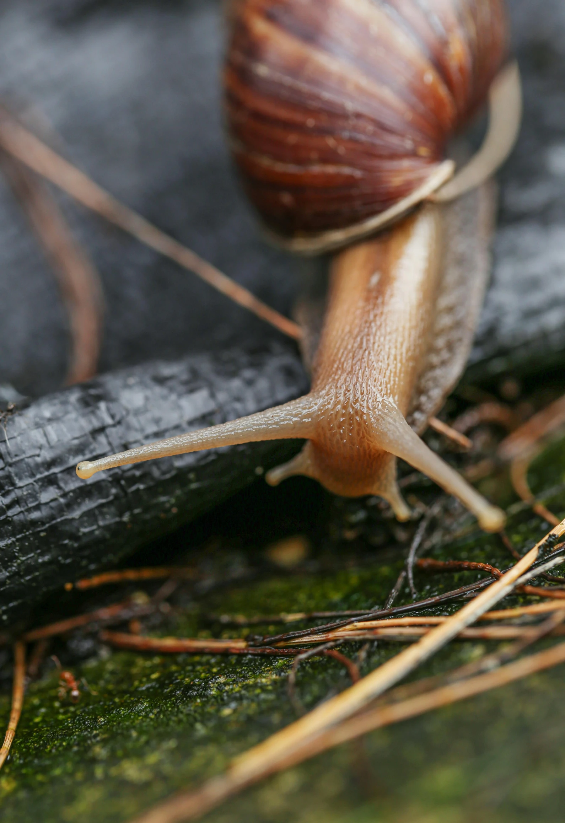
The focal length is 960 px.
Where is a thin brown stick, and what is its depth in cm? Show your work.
Position in the image: (188, 645)
Endpoints: (100, 637), (308, 650)
Size in pixels = √((308 - 100)² + (650 - 637)²) = 208 px
True size ≈ 2.1 cm
Distance = focal length × true size / size in pixels = 960 × 2.1 / 208 = 9.7 cm
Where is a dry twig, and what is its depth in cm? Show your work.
Position in the image: (132, 576)
Endpoints: (65, 584), (195, 569)
Size in pixels = √((195 - 65)² + (584 - 569)²) = 131 px
True size ≈ 1.5 cm
Distance = focal length × true size / size in pixels = 960 × 1.5 / 131 = 11.0 cm
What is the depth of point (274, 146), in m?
0.115
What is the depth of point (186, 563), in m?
0.116
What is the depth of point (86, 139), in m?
0.152
